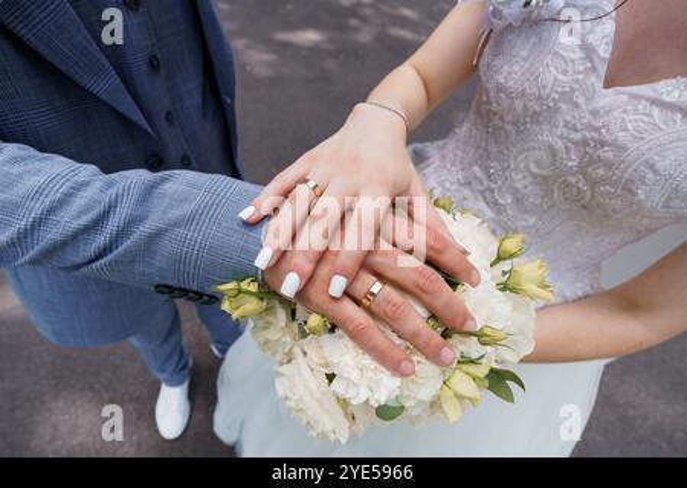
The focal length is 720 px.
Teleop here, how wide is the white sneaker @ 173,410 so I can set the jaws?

Roughly 0.09 m.

